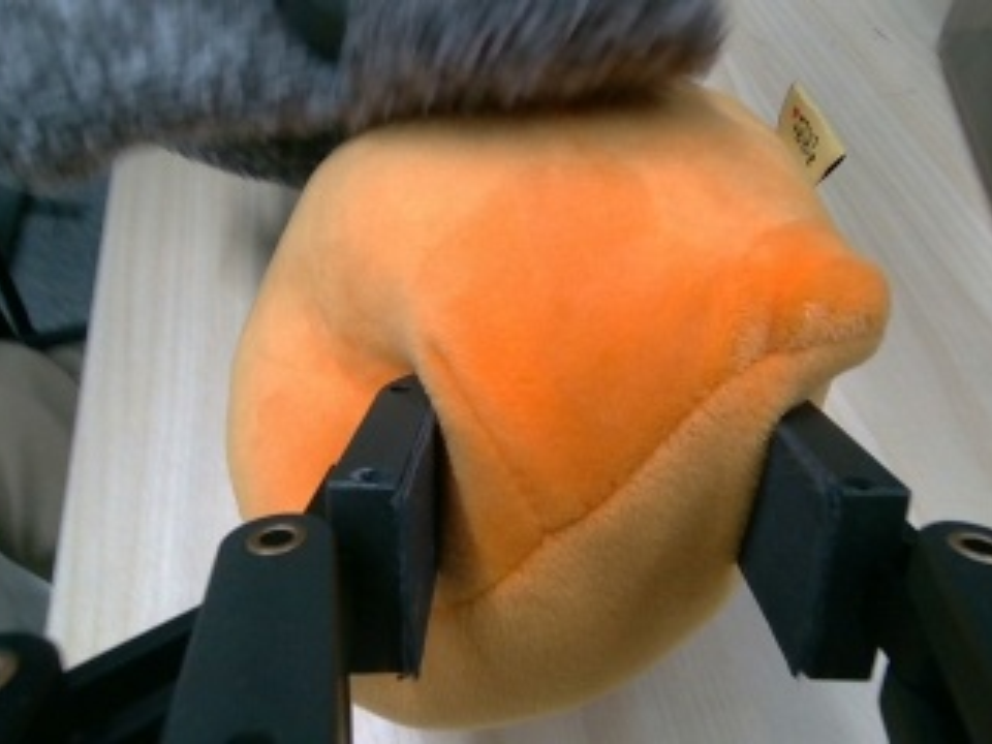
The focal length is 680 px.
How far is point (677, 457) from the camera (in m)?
0.081
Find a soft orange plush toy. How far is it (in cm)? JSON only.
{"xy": [587, 261], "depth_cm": 8.3}
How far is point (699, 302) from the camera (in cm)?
8.1
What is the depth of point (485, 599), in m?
0.084
